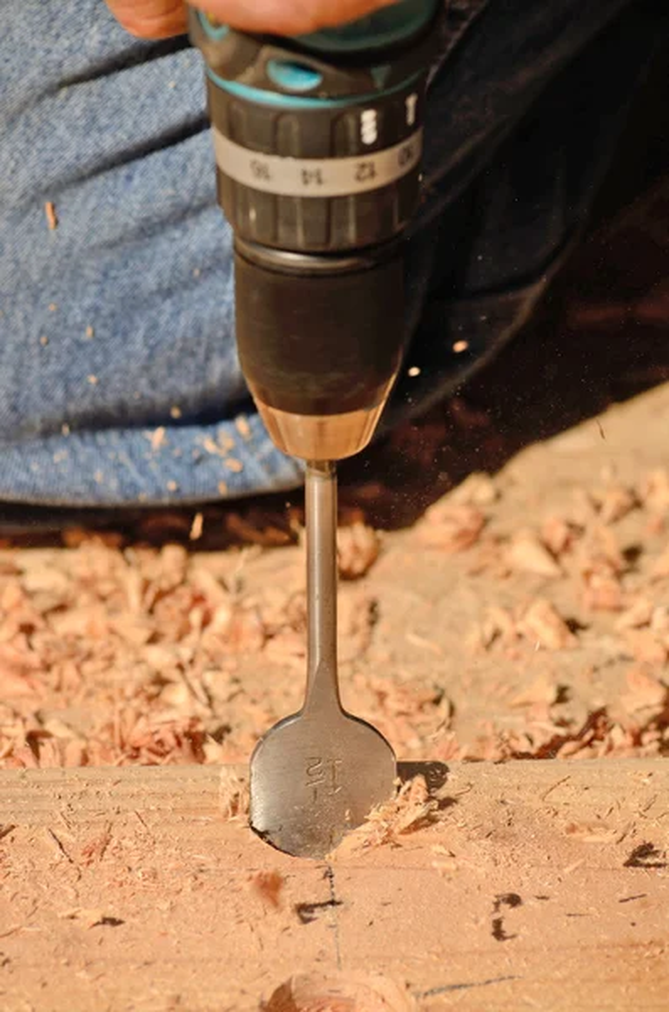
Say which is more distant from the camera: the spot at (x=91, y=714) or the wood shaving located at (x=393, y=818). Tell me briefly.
That's the spot at (x=91, y=714).
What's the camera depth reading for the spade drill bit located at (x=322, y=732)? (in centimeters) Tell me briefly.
Roughly 53.8 centimetres from the viewpoint.
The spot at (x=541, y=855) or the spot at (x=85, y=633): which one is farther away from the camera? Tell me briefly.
Looks like the spot at (x=85, y=633).
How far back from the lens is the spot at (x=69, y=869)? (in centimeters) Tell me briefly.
It's about 52.9 centimetres away.
